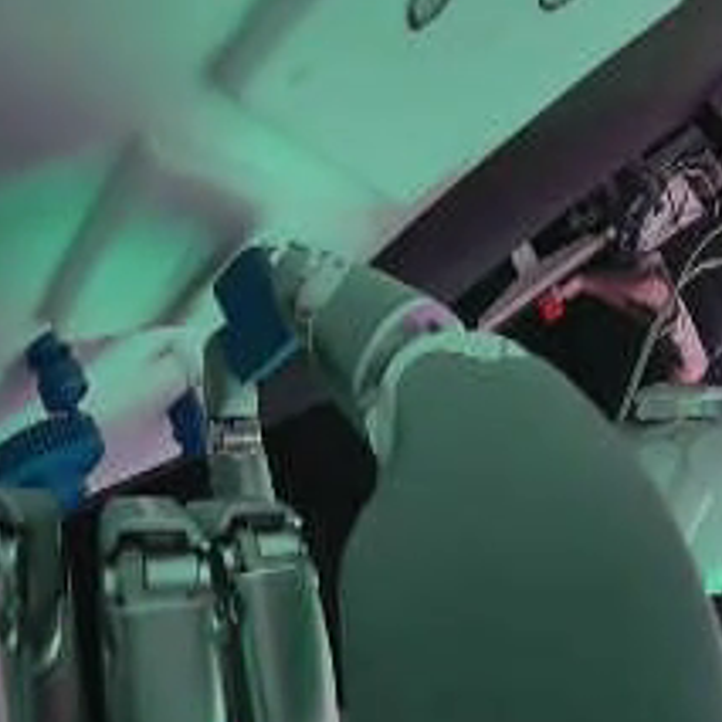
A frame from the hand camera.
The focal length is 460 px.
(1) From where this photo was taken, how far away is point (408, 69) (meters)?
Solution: Roughly 0.112 meters from the viewpoint.
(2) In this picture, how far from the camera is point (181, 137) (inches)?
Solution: 3.5 inches from the camera.
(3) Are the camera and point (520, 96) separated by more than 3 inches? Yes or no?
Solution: Yes.
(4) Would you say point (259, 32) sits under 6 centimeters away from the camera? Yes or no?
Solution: No.
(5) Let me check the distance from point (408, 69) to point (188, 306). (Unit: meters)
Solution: approx 0.090 meters
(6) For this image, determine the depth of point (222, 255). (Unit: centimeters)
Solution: 13.7 centimeters.
